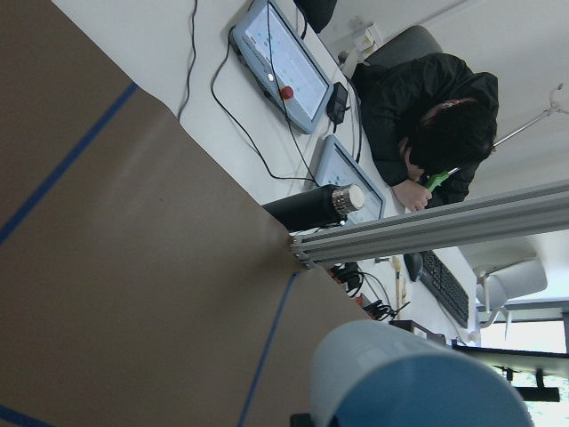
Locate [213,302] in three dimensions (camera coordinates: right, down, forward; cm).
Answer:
(-10.1, 12.2, 58.6)

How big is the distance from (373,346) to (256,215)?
0.50 meters

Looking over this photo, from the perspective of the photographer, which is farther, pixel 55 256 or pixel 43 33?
pixel 43 33

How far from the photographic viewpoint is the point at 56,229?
445mm

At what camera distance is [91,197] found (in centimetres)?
48.0

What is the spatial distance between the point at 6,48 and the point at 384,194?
105.3 cm

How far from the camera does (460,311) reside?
5.097 feet

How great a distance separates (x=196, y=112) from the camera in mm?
770

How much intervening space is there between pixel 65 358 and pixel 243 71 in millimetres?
673

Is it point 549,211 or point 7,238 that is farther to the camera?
point 549,211

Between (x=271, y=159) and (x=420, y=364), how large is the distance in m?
0.73

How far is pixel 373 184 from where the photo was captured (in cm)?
118.5

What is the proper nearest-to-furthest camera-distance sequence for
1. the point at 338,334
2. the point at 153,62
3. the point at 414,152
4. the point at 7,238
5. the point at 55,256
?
the point at 338,334 < the point at 7,238 < the point at 55,256 < the point at 153,62 < the point at 414,152

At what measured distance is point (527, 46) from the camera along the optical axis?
86.91 inches

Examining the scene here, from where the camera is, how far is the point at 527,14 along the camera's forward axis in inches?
82.08

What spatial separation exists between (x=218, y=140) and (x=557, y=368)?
106.2cm

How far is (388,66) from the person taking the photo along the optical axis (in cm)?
155.2

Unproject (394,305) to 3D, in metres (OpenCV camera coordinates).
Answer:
(0.320, 0.263, 1.211)

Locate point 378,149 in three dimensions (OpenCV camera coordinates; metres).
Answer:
(0.286, -0.205, 1.266)

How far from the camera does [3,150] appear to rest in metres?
0.42

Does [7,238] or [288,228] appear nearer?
[7,238]

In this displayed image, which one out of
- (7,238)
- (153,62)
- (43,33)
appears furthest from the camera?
(153,62)

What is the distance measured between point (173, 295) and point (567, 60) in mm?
2545
